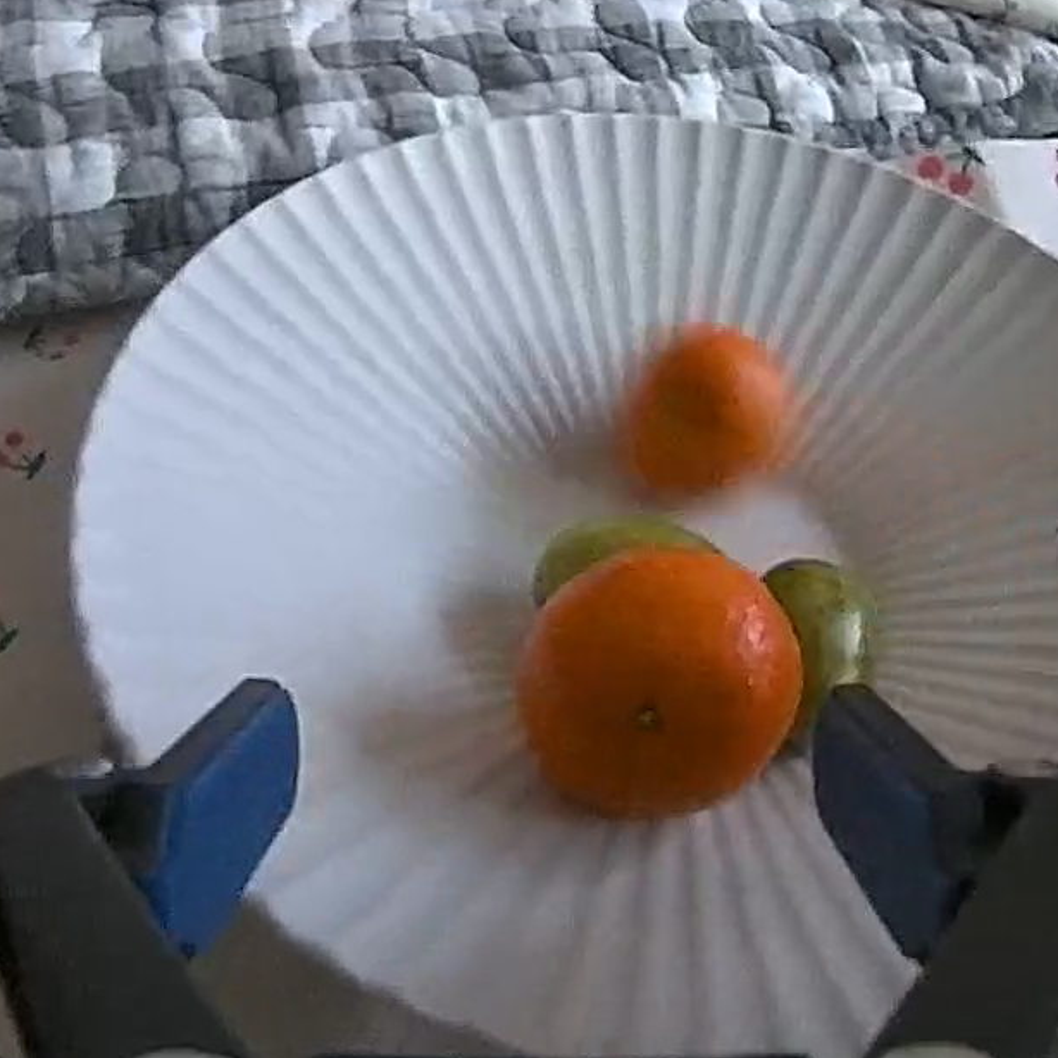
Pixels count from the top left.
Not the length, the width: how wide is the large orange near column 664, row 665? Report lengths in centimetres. 4.2
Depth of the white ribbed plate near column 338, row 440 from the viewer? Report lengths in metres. 0.238
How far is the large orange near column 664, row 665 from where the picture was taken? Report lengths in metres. 0.179
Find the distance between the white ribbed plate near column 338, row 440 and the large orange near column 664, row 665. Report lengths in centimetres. 8.7
